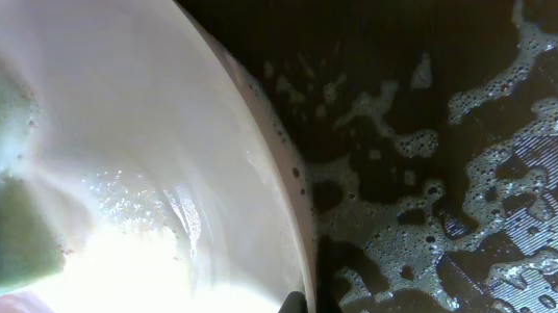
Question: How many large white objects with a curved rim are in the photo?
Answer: There is one large white object with a curved rim.

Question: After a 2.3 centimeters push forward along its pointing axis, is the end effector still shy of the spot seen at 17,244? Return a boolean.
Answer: true

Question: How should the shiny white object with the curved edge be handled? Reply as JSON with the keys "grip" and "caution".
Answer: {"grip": "hold it firmly by the rim", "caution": "it looks wet and may be slippery, so move it slowly"}

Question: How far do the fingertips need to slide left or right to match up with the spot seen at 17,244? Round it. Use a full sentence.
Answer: The left/right gap between the gripper fingers and the spot seen at 17,244 measures 12 centimeters to the left.

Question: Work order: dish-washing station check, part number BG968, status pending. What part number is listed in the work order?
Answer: The part number listed is BG968.

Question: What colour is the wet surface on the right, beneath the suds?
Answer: The wet surface is dark, close to black.

